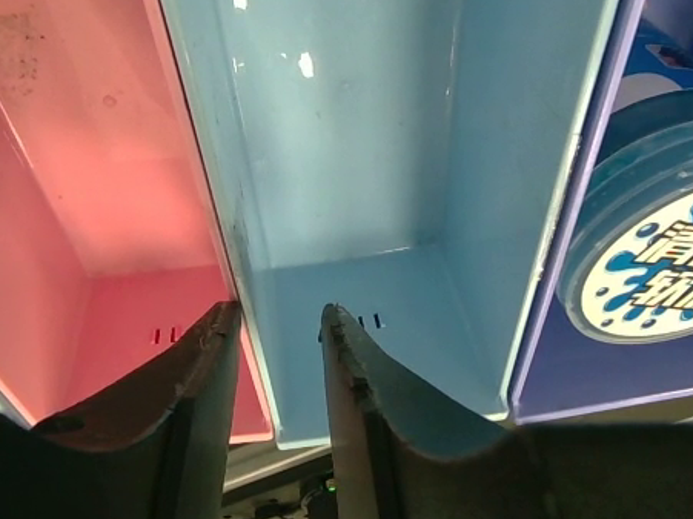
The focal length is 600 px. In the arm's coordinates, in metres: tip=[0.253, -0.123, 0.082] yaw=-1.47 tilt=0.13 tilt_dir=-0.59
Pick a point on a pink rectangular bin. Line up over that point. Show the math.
Pink rectangular bin: at (22, 134)
Where the gripper would land: (262, 138)
Offset right in the picture: about -0.076 m
Offset up in the picture: about 0.008 m
Picture right, in the arm's axes = (cos(yaw), sin(yaw)) = (cos(-1.47), sin(-1.47)) = (0.101, -0.995)
Picture up, in the arm's axes = (-sin(yaw), cos(yaw)) = (0.995, 0.101)
Move = offset right * picture right + offset up * picture up = -0.076 * (0.101, -0.995) + 0.008 * (0.995, 0.101) = (0.000, 0.076) m
Goal = tip + move = (0.253, -0.123) + (0.000, 0.076) = (0.253, -0.047) m
Length of the move = sqrt(0.000^2 + 0.076^2) = 0.076 m
Lined up before moving (within 0.02 m)? 0.076 >= 0.02, so no
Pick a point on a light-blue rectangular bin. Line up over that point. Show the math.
Light-blue rectangular bin: at (391, 88)
Where the gripper would land: (262, 138)
Offset right in the picture: about 0.042 m
Offset up in the picture: about 0.019 m
Picture right, in the arm's axes = (cos(yaw), sin(yaw)) = (cos(-1.47), sin(-1.47)) = (0.101, -0.995)
Picture up, in the arm's axes = (-sin(yaw), cos(yaw)) = (0.995, 0.101)
Move = offset right * picture right + offset up * picture up = 0.042 * (0.101, -0.995) + 0.019 * (0.995, 0.101) = (0.023, -0.040) m
Goal = tip + move = (0.253, -0.123) + (0.023, -0.040) = (0.276, -0.163) m
Length of the move = sqrt(0.023^2 + (-0.040)^2) = 0.046 m
Lined up before moving (within 0.02 m)? 0.046 >= 0.02, so no
